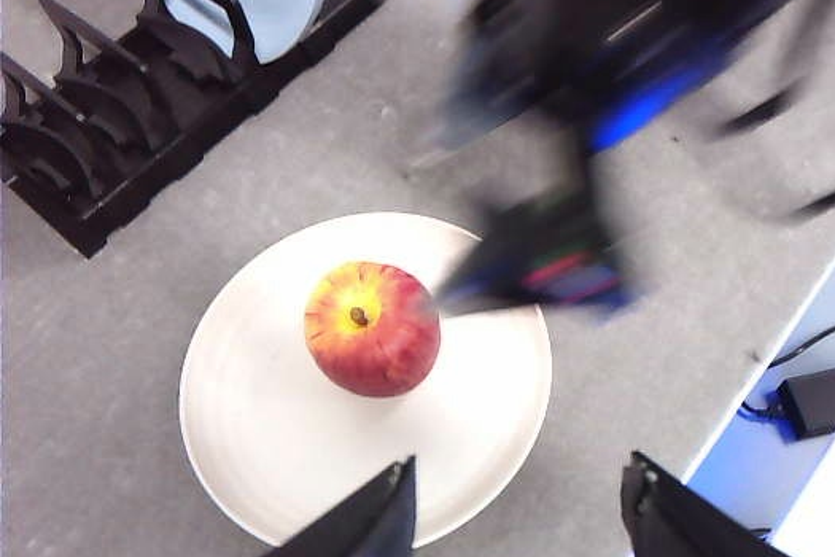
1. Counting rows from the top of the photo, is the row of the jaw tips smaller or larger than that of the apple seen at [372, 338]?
larger
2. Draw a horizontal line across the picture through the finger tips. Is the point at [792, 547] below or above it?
below
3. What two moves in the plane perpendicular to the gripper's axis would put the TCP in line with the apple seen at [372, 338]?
7.1 cm to the left / 5.2 cm down
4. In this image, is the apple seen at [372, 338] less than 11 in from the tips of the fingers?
yes
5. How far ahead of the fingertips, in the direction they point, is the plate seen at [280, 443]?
23.3 cm
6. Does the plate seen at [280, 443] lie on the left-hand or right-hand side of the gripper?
left
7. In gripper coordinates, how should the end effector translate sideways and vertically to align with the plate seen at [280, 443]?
13.1 cm to the left / 12.3 cm down
